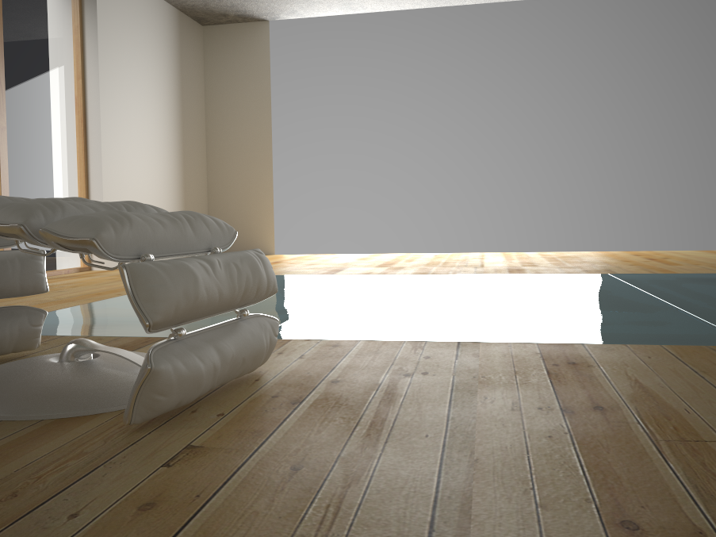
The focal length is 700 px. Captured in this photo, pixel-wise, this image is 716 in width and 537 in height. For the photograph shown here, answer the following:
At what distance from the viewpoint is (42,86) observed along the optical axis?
4.91 metres

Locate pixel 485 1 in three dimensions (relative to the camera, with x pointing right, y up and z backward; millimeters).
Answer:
(1240, 2596, -6773)

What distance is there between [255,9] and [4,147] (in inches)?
126

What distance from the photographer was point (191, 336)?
1.41 m

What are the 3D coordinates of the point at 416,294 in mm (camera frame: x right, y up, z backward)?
(279, -124, -3363)

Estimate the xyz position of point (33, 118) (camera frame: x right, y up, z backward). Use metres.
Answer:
(-2.26, 1.05, -4.82)

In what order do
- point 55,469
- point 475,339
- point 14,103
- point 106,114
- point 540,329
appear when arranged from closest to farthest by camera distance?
1. point 55,469
2. point 475,339
3. point 540,329
4. point 14,103
5. point 106,114

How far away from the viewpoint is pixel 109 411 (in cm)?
138

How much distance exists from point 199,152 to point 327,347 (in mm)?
5657

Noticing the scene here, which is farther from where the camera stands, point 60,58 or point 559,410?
point 60,58

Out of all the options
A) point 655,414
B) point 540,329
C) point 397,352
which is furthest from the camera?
point 540,329

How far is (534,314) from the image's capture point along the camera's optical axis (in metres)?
2.63

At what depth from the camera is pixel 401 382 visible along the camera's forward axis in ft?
5.22

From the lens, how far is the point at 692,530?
84 centimetres

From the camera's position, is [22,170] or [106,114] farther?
[106,114]

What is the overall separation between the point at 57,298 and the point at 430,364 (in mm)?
2394

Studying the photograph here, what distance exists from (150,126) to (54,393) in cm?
520

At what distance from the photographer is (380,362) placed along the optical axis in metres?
1.82

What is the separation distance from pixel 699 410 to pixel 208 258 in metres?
0.99

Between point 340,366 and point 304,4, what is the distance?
18.7 ft

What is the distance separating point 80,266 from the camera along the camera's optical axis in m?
5.40

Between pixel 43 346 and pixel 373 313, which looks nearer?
pixel 43 346

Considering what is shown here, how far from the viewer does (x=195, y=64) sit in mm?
7184
